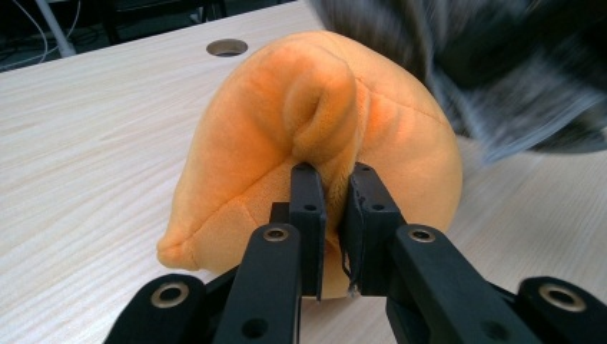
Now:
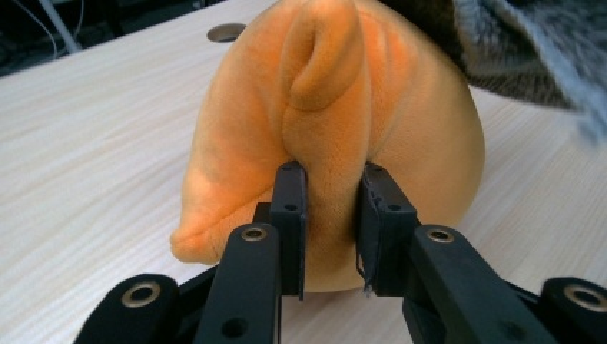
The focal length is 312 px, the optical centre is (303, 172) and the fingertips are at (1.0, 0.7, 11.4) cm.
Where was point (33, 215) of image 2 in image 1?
[24, 209]
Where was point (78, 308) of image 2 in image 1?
[65, 301]
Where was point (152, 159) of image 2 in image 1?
[147, 162]
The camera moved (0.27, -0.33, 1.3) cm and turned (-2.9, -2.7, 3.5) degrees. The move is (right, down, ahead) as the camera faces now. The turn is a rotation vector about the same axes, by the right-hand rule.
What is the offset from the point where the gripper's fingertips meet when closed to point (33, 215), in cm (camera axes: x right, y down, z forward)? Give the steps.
Match in image 1: (24, 209)
Lens distortion: small
With the camera's turn undone = (24, 209) rotated by (2.9, 2.7, -3.5) degrees = (53, 208)
Shift in x = 53 - 33 = 20 px
Pixels from centre = 53 - 303 = -250 px
Depth = (focal length * move right - pixels from centre * move ahead) / shift = (312 * 0.27 - (-250) * 1.3) / 20 = (84.24 - (-325)) / 20 = 409.24 / 20 = 20.5 cm
Right of the camera ≈ -18.0 cm
Down from the camera ≈ 2.9 cm
From the fingertips = (right, down, depth) - fingertips = (-18.0, 2.9, 20.5) - (1.0, 0.7, 11.4) = (-19.0, 2.2, 9.1) cm
Between the fingers? no
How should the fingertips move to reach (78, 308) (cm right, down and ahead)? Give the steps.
Match in image 1: (65, 301)
Lens distortion: small
With the camera's turn undone = (65, 301) rotated by (2.9, 2.7, -3.5) degrees = (99, 292)
Shift in x = 99 - 78 = 21 px
Pixels from centre = 99 - 303 = -204 px
Depth = (focal length * move right - pixels from centre * move ahead) / shift = (312 * 0.27 - (-204) * 1.3) / 21 = (84.24 - (-265.2)) / 21 = 349.44 / 21 = 16.6 cm
Right of the camera ≈ -12.2 cm
Down from the camera ≈ 7.4 cm
From the fingertips = (right, down, depth) - fingertips = (-12.2, 7.4, 16.6) - (1.0, 0.7, 11.4) = (-13.2, 6.7, 5.2) cm
Between the fingers? no
